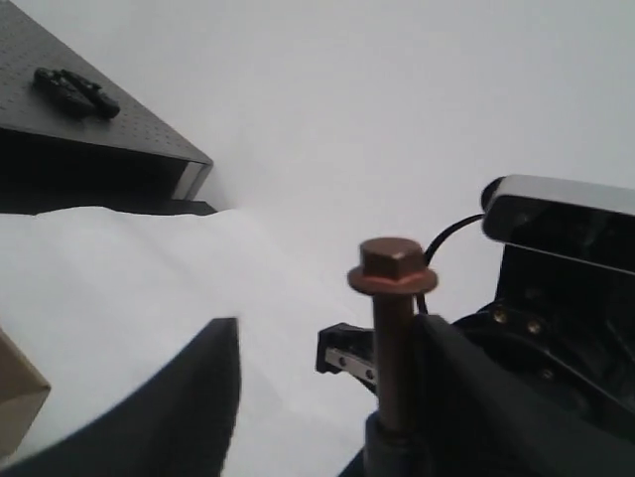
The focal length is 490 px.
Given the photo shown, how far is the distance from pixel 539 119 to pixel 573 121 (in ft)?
0.131

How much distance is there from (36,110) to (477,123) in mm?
546

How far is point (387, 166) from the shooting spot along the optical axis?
2.341 feet

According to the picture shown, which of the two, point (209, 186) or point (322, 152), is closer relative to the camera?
point (322, 152)

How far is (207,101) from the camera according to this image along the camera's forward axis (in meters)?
0.834

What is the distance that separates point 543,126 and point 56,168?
0.596 m

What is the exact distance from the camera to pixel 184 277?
1.801 feet

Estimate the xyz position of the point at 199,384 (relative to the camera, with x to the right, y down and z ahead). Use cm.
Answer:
(-2.1, 3.0, 8.8)

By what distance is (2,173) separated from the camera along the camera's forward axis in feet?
1.672

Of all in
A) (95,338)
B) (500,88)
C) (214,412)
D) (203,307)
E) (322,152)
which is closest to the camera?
(214,412)

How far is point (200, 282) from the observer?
563mm

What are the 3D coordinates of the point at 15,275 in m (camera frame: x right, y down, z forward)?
(-0.242, 0.046, 0.396)

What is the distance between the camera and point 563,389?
0.165m

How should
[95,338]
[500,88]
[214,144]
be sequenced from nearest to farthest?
[95,338]
[500,88]
[214,144]

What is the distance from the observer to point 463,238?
0.674 m

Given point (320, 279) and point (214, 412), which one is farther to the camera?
point (320, 279)

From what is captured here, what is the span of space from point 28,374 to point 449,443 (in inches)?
9.87

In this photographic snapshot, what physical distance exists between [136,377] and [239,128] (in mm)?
509

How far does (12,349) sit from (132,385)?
0.386ft

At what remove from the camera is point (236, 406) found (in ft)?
0.383

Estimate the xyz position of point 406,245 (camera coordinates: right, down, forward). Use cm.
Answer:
(2.0, 0.6, 10.9)

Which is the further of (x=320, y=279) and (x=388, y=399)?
(x=320, y=279)

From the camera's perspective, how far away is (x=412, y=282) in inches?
4.18
